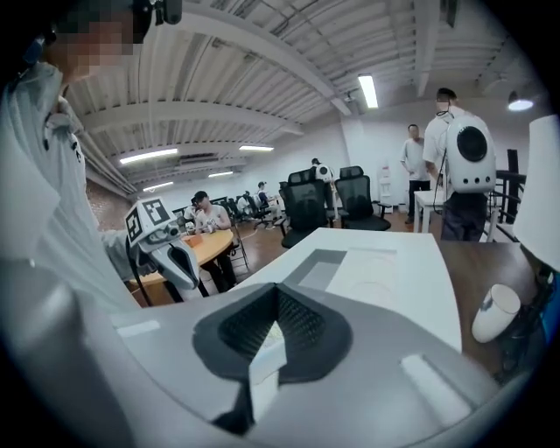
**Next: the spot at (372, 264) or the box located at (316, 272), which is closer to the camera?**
the spot at (372, 264)

